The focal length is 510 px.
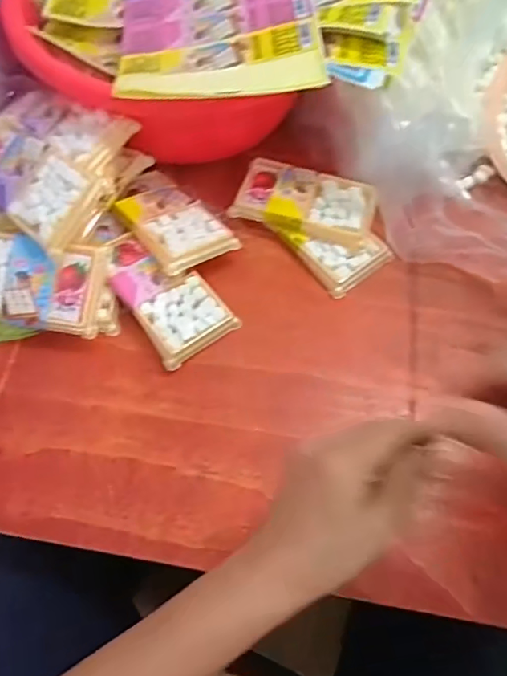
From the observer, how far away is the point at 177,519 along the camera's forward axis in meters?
0.38

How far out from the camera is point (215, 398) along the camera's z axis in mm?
429

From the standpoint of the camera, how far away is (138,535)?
0.37 m

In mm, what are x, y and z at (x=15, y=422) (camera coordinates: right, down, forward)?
(-195, 70, 406)

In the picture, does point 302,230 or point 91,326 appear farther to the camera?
point 302,230

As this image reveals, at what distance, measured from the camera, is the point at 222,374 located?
443mm

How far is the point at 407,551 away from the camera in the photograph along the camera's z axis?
37.6 centimetres

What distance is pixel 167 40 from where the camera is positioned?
47.1 centimetres

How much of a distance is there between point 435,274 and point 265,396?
21.7cm

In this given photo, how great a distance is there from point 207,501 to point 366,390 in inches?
6.39

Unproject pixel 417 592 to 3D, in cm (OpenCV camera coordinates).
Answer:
(11.8, 18.5, 36.4)

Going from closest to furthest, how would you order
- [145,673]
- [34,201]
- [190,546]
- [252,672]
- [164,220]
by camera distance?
[145,673], [190,546], [34,201], [164,220], [252,672]

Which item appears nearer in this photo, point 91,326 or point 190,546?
point 190,546

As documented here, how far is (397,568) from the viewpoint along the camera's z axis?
0.37 meters

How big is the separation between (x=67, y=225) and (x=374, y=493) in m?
0.31

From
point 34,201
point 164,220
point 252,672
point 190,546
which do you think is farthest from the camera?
point 252,672

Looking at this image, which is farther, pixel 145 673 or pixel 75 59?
pixel 75 59

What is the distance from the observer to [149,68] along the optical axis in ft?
1.50

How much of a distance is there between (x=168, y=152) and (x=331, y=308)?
0.726 ft

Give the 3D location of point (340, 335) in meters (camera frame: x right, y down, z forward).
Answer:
(0.079, -0.002, 0.465)

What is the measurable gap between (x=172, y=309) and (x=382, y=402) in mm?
196

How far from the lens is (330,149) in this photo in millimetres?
553

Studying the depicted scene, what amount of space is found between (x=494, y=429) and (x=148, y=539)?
0.26 meters
